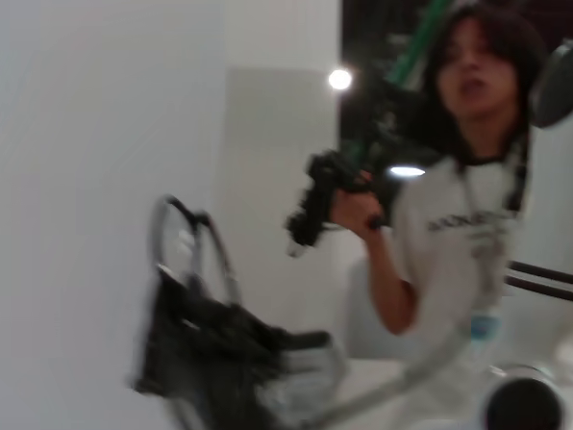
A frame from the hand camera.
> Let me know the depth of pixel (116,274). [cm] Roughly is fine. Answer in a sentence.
The range from the camera to pixel (116,274) is 75 centimetres.
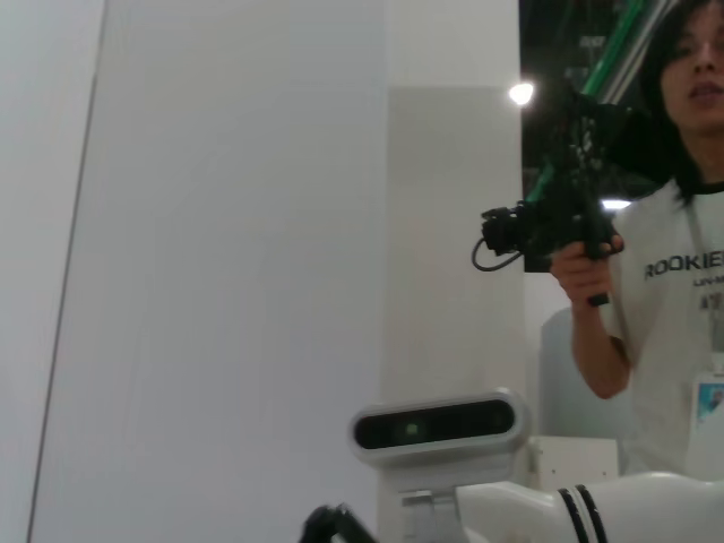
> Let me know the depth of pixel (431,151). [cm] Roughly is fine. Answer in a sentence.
The range from the camera to pixel (431,151) is 188 centimetres.
